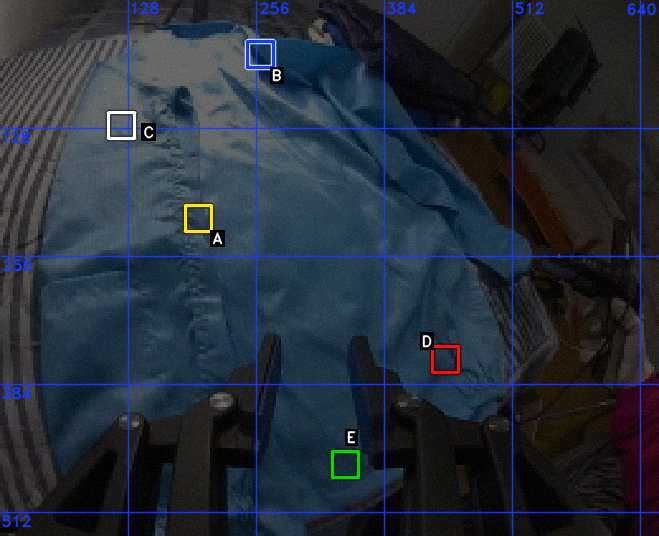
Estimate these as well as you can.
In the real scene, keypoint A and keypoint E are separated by 24 cm, point to point.
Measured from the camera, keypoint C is 26 cm away.
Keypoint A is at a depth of 25 cm.
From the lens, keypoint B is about 39 cm away.
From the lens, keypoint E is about 21 cm away.
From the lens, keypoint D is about 30 cm away.
